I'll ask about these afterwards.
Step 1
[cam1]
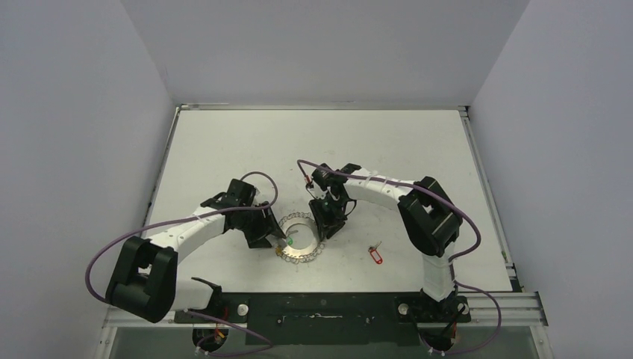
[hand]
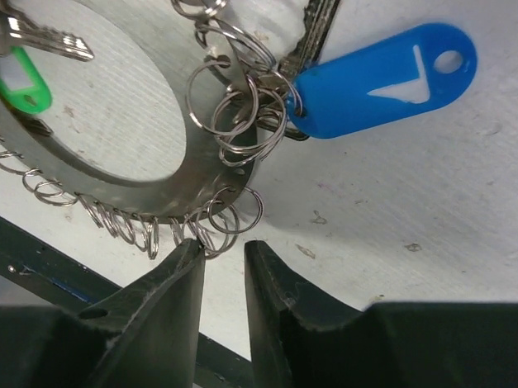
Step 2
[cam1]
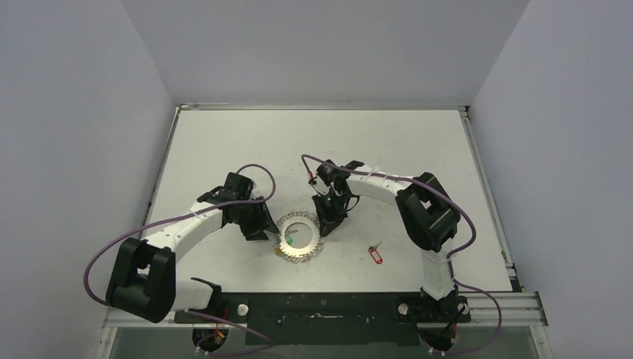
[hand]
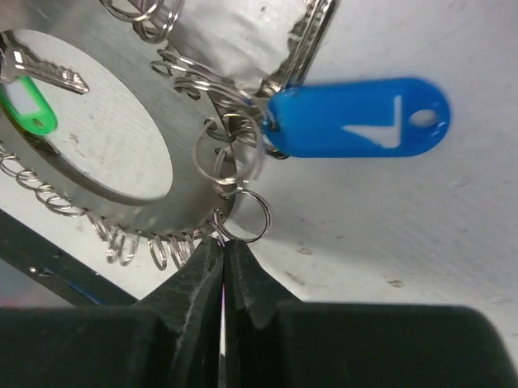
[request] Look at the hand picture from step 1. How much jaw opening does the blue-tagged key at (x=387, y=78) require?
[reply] 22 mm
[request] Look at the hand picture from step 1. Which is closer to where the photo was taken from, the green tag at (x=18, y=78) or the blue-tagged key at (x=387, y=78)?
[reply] The blue-tagged key
